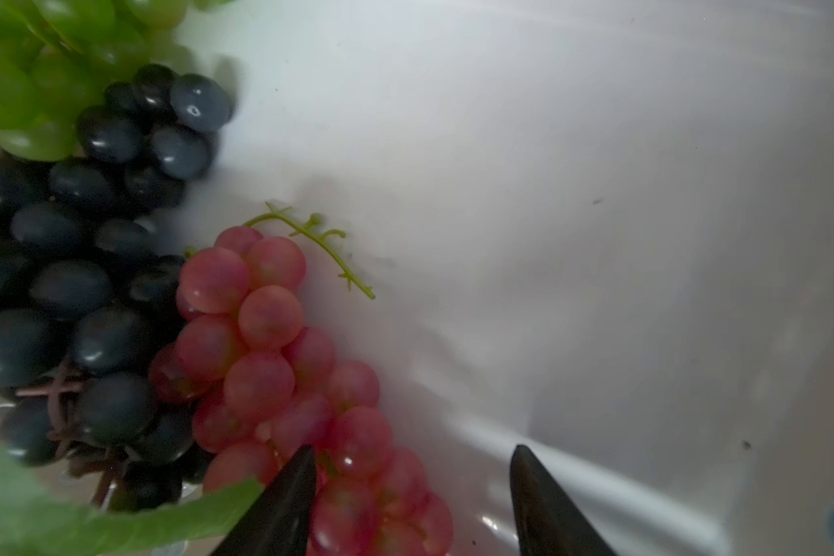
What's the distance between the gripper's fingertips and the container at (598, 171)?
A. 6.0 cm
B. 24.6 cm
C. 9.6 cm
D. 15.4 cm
C.
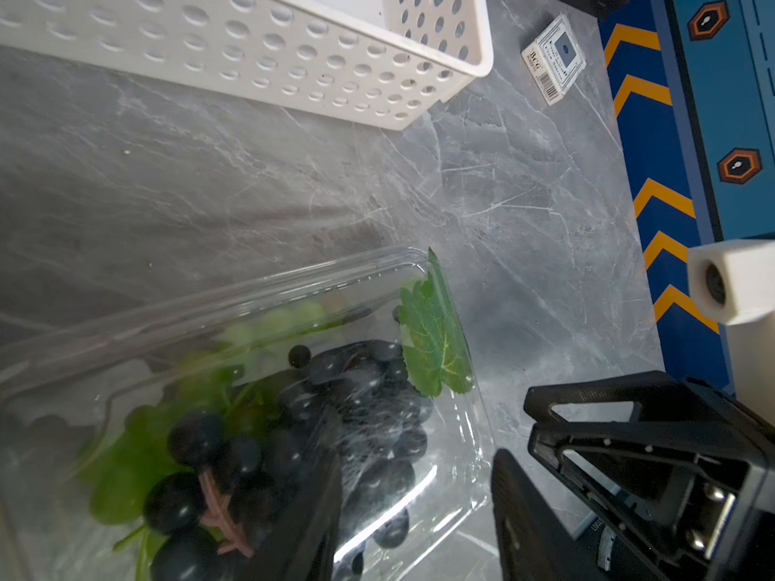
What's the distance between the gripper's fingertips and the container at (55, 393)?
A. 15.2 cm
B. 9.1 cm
A.
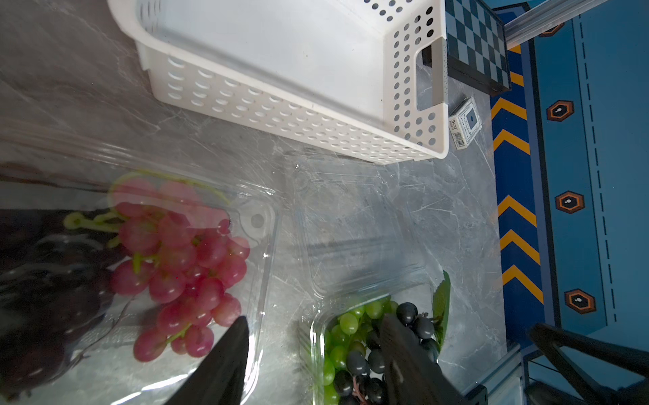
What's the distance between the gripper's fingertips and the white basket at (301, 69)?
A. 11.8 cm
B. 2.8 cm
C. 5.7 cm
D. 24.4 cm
D.
